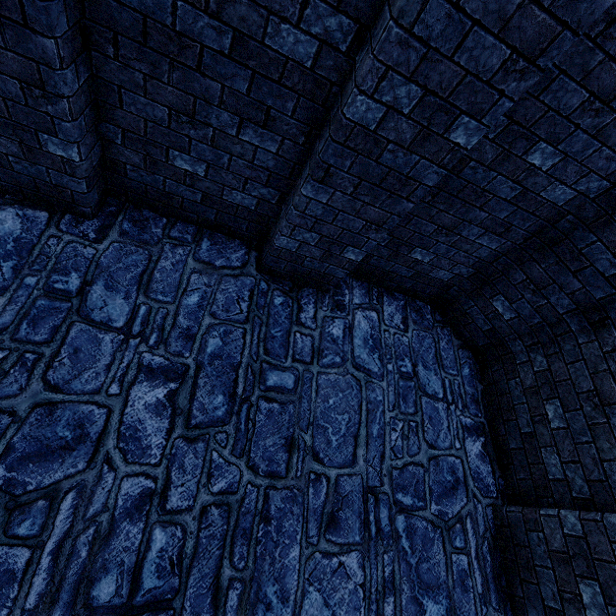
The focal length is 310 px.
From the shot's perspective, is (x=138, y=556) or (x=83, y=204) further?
(x=83, y=204)

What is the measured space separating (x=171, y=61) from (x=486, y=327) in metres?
4.61

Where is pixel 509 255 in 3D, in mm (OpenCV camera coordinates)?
(2415, -633, 3794)

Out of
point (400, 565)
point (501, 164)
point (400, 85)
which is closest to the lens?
point (400, 85)

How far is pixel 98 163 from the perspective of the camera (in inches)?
117

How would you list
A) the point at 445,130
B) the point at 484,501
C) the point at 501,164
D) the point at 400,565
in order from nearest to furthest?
the point at 445,130, the point at 501,164, the point at 400,565, the point at 484,501

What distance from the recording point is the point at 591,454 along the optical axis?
3.24m

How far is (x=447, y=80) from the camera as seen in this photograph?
1.94m

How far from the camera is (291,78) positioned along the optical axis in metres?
2.32

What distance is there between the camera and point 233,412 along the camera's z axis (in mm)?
3003

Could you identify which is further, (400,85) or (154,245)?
(154,245)

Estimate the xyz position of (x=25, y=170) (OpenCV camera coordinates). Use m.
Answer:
(-2.49, -1.21, 2.74)

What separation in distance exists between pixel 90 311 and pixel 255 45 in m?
2.56

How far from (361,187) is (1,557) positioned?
364cm

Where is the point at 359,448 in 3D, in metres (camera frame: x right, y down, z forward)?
(0.55, 1.49, 3.38)

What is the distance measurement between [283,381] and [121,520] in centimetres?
171

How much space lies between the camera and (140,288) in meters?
3.15

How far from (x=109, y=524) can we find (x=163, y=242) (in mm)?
2594

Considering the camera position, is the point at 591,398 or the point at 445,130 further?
the point at 591,398

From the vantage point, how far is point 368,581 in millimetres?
2858

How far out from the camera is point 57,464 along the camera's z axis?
2.33 metres

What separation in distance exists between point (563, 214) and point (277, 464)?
3.80 m

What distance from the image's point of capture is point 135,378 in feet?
9.14
